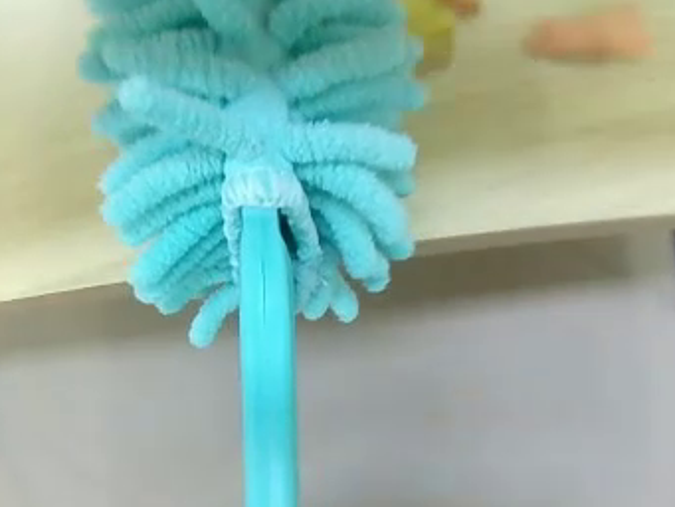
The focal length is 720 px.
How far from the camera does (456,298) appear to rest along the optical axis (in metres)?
0.35

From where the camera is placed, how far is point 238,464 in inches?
13.20

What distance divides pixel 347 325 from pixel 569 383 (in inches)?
4.41

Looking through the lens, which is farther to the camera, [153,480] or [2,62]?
[153,480]

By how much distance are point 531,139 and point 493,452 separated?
0.18 meters

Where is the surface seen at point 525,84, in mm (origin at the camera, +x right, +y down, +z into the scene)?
(54, -49, 197)

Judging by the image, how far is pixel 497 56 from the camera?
20.0cm

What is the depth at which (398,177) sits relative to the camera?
0.464 ft

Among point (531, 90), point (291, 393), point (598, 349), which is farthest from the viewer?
point (598, 349)

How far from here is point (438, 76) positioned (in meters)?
0.20

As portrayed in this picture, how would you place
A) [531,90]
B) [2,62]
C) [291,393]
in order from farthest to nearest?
[2,62] > [531,90] > [291,393]

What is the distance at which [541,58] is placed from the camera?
19.8cm

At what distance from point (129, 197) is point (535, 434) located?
0.25 m

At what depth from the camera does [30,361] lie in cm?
36.2

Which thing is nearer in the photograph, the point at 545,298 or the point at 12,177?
the point at 12,177

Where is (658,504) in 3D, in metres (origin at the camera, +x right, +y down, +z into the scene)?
(0.160, 0.114, 0.309)

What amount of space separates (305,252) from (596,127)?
0.341 feet

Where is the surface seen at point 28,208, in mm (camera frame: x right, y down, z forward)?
(-93, -15, 204)

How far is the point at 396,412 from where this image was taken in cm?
33.5

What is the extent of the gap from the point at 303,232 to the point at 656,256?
0.27 metres

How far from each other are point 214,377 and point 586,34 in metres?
0.24

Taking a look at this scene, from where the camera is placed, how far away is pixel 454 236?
0.616 feet
